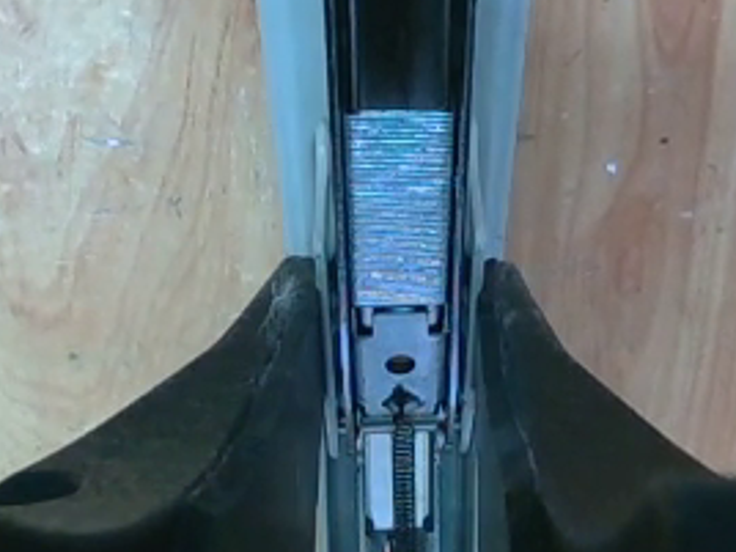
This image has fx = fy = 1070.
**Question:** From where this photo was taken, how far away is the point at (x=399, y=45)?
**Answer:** 0.11 metres.

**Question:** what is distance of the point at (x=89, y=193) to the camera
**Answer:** 0.17 metres.

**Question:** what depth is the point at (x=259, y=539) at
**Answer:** 0.09 metres.

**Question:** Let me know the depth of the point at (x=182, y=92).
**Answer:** 0.16 metres.

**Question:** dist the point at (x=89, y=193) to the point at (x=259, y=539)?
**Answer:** 0.09 metres.

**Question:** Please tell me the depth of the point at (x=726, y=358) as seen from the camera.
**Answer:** 0.19 metres.

